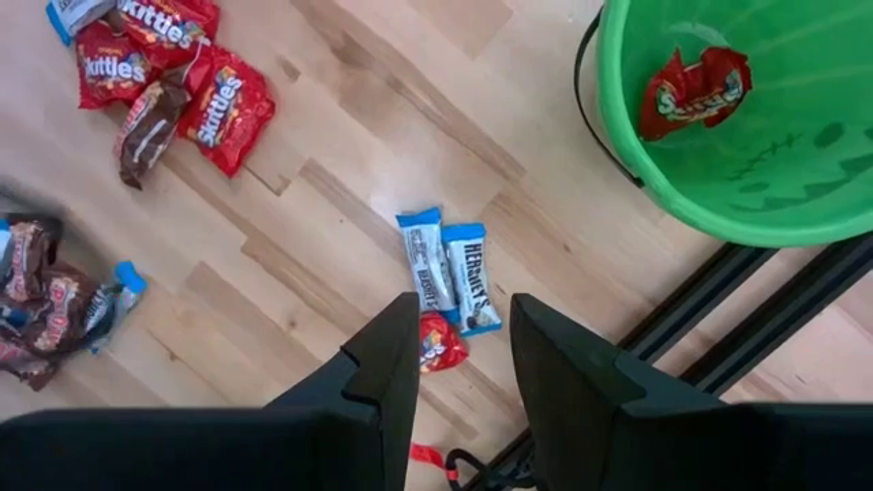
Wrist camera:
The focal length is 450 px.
Where does the red packet at pixel (x=696, y=93) lie vertically with respect to the gripper's line of approach, according to the wrist camera? Answer in cm. No need to be exact. Count down as positive. Answer: -5
From the wrist cam's point of view, where is the green bucket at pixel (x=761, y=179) relative to the gripper's aim, horizontally and vertically? Answer in cm. No need to be exact. Count right and down as positive. Answer: +18, +0
Which way should the end effector shift to line up with the red packet at pixel (x=696, y=93), left or right? Answer: right
How far away does the green bucket sit from the point where this was shot? Answer in cm. No need to be exact. Answer: 26
